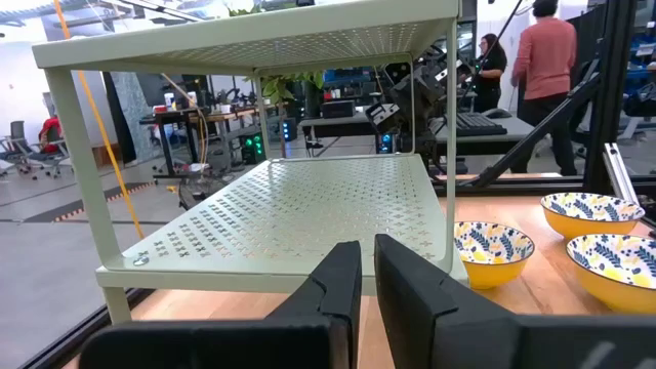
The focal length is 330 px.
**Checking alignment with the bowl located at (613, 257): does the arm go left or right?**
Looks like right.

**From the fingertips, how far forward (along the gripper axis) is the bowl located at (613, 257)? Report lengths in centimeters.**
24.6 centimeters along the approach axis.

